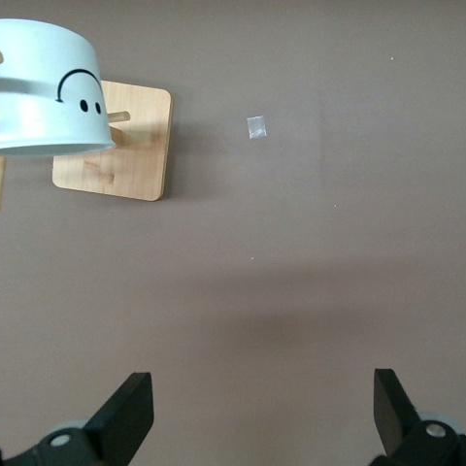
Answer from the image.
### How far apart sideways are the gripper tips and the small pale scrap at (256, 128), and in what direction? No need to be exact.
I'd say 4 centimeters to the left.

